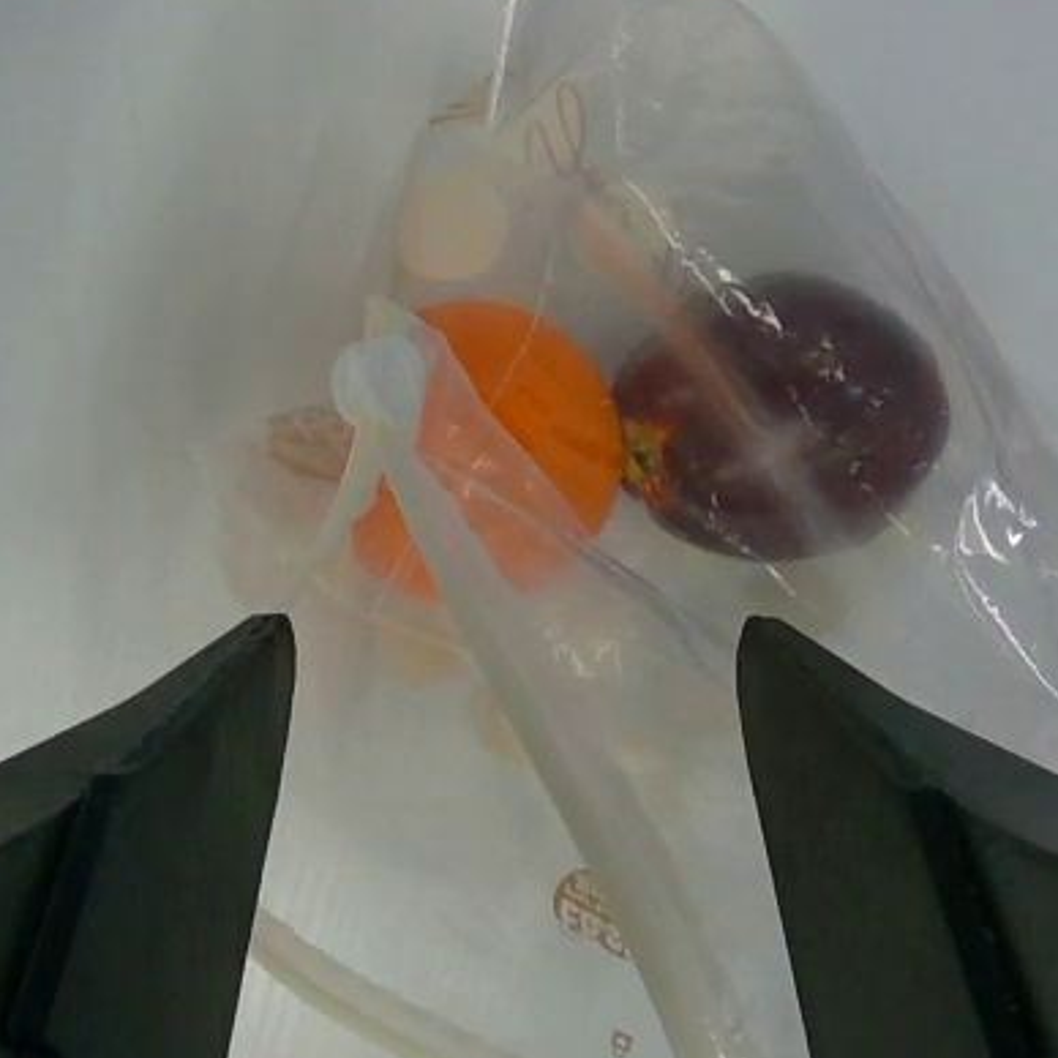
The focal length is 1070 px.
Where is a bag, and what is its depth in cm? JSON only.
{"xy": [666, 388], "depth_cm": 27.7}
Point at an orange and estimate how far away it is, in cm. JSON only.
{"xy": [533, 380], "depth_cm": 24.3}
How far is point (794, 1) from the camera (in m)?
0.332
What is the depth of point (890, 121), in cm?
33.9
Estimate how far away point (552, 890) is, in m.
0.319
